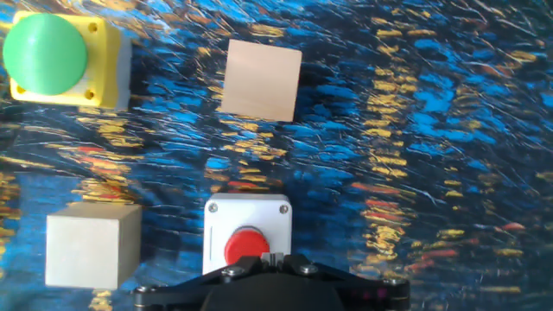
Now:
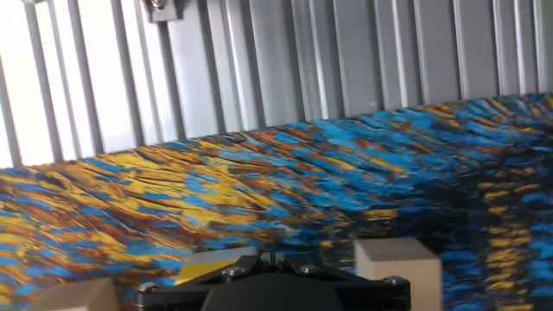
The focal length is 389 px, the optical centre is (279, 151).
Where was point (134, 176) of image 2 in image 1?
out of view
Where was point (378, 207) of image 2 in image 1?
[265, 22]
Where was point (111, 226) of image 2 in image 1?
out of view
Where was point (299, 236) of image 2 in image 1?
[177, 36]
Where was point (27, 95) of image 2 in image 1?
out of view
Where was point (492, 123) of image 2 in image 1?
out of view
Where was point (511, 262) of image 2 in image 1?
[393, 108]
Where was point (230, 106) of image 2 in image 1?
out of view
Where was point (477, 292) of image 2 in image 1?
[353, 133]
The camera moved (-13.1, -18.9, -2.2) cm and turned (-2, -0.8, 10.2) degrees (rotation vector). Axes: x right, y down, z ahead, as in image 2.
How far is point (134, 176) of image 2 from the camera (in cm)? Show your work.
In image 1: out of view, so can't triangulate
Depth by eye: about 38.0 cm
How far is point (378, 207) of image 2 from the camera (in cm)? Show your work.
In image 1: (265, 22)
Lens distortion: small
With the camera's turn undone = (265, 22) rotated by (2, 0.8, -10.2) degrees = (246, 11)
Parallax in y = 11 - 207 = -196 px
Pixels from centre = 11 - 151 = -140 px
Depth = (focal length * move down - pixels from centre * move ahead) / parallax = (389 * (-18.9) - (-140) * (-2.2)) / (-196) = (-7352.1 - 308) / (-196) = -7660.1 / (-196) = 39.1 cm
